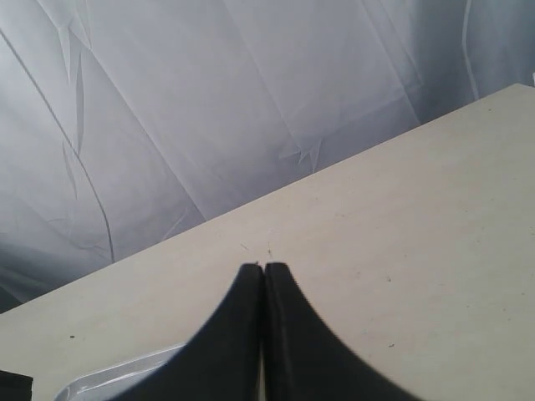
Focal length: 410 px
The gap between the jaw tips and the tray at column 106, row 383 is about 433 mm.
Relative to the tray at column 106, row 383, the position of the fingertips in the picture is higher.
